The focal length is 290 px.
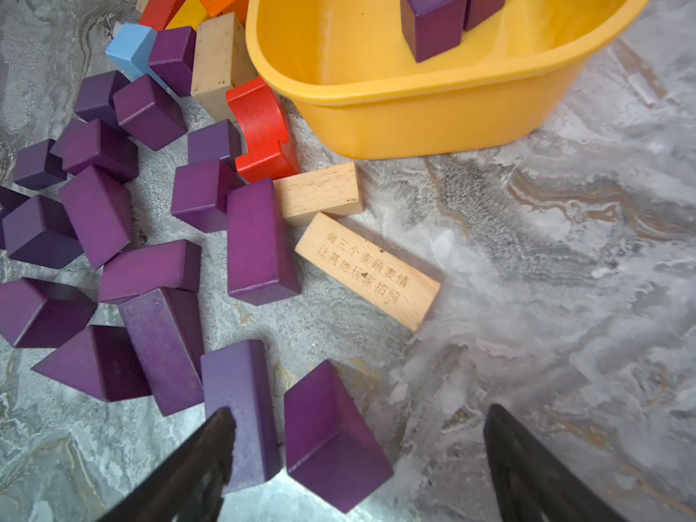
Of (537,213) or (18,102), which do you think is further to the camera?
(18,102)

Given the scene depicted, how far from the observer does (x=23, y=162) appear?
0.23 m

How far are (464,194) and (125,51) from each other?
0.26m

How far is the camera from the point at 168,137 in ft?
0.72

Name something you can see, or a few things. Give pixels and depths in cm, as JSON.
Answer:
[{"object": "purple wedge", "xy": [334, 434], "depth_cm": 11.9}, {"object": "long purple brick", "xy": [239, 397], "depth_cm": 14.7}]

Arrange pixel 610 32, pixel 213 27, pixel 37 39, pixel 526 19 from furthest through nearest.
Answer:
pixel 37 39 > pixel 213 27 > pixel 526 19 > pixel 610 32

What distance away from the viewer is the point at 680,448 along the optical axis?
0.11 meters

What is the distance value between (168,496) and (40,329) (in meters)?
0.17

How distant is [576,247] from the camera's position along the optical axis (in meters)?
0.14

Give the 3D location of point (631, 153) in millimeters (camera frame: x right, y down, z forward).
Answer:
(145, -51, 145)

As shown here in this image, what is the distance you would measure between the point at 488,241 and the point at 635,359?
7.6cm

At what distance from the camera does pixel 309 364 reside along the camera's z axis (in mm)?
158

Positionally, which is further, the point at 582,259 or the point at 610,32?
the point at 582,259

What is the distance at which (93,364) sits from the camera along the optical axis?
154 mm

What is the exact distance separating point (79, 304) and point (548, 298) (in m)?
0.27

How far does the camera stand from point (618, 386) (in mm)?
123

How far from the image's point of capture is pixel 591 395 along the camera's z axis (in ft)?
0.41

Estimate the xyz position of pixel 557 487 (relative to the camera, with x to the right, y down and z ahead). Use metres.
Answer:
(0.044, 0.044, 0.061)
